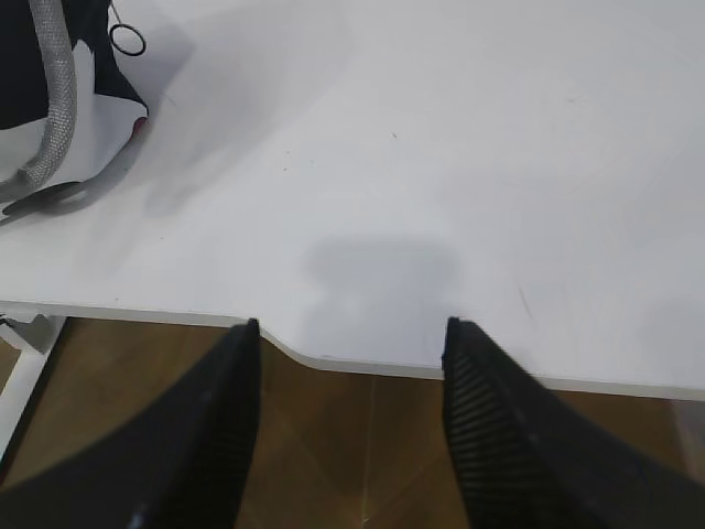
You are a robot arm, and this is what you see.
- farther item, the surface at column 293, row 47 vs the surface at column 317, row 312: The surface at column 293, row 47.
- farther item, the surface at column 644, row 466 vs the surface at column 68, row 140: The surface at column 68, row 140.
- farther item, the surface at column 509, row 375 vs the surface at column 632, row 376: The surface at column 632, row 376.
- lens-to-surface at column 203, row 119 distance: 46.3cm.
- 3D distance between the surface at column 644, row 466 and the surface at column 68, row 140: 35.8cm.
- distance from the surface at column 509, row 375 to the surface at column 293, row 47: 48.6cm.
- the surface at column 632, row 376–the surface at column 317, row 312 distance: 19.2cm.
